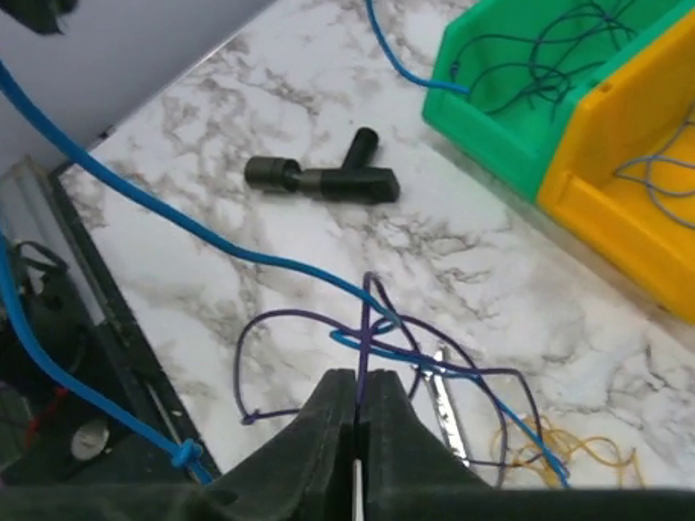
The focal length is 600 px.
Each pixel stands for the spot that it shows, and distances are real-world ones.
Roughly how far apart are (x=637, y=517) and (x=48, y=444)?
0.50 meters

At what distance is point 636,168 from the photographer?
1.243ft

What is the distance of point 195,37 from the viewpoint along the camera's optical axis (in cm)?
69.5

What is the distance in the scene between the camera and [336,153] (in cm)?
50.2

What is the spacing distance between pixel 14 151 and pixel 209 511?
2.392 feet

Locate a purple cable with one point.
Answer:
[368,325]

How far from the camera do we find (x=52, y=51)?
629 mm

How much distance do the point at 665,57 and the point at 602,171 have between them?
7.1 centimetres

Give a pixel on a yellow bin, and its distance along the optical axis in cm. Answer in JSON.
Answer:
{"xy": [628, 241], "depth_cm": 32.2}

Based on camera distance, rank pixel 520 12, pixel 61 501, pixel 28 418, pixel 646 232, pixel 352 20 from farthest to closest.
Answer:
pixel 352 20
pixel 28 418
pixel 520 12
pixel 646 232
pixel 61 501

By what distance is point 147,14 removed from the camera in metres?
0.66

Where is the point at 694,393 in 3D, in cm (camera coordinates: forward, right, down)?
(30.1, 18.5, 7.1)

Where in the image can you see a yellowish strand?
[582, 447]

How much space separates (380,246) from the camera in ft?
1.42

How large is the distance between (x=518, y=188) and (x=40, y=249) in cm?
39.1

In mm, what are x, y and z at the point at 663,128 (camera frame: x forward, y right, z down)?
(379, 205, -85)

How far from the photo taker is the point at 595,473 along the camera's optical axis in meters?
0.30

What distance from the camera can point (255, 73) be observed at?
0.60 m

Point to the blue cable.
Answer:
[127, 191]

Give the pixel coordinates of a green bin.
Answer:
(483, 111)

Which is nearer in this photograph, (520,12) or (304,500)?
(304,500)

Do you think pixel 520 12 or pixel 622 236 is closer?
pixel 622 236
